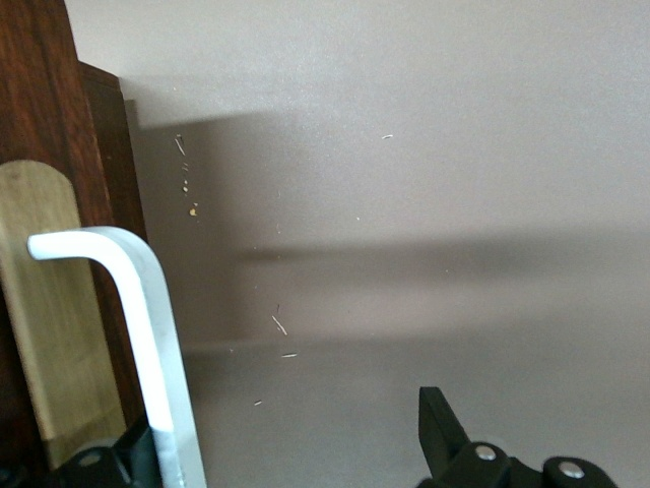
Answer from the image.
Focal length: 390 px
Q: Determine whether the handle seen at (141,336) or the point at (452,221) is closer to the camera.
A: The handle seen at (141,336) sits closer.
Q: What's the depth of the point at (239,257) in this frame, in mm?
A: 280 millimetres or so.
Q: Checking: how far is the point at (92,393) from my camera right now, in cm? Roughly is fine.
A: Its depth is about 13 centimetres.
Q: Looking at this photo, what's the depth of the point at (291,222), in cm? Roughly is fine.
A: Approximately 27 centimetres.
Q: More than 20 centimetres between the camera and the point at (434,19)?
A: Yes.
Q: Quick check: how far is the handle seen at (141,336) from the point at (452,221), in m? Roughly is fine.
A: About 0.20 metres apart.
